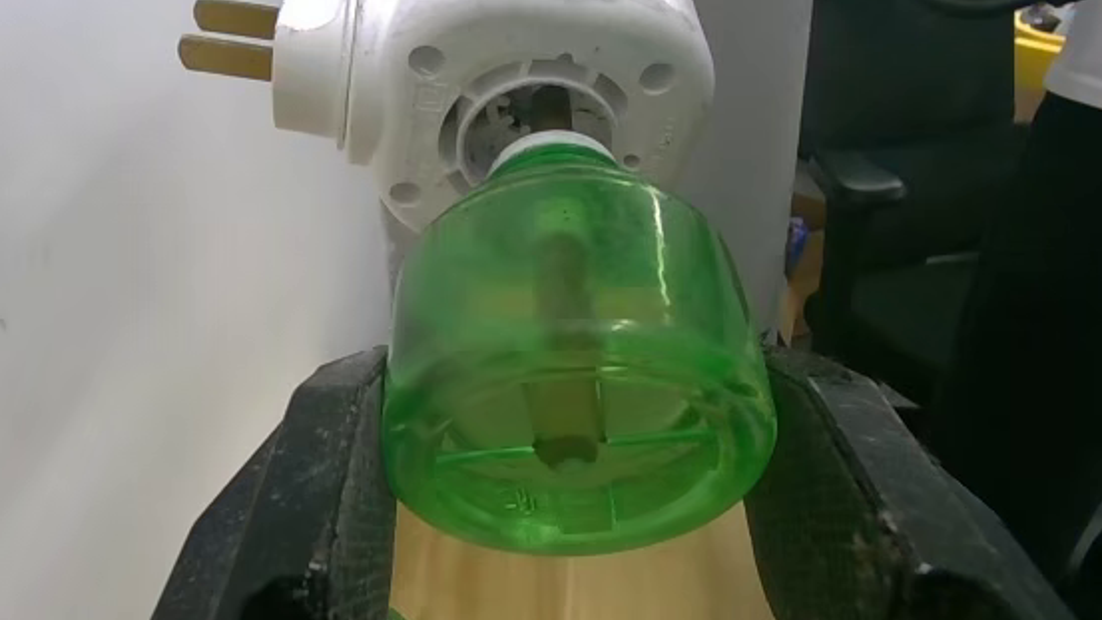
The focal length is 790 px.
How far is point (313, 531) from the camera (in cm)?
6.3
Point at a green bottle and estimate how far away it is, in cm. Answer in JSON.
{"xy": [576, 393], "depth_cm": 7.5}
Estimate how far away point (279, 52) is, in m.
0.121
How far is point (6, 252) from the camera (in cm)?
27.7
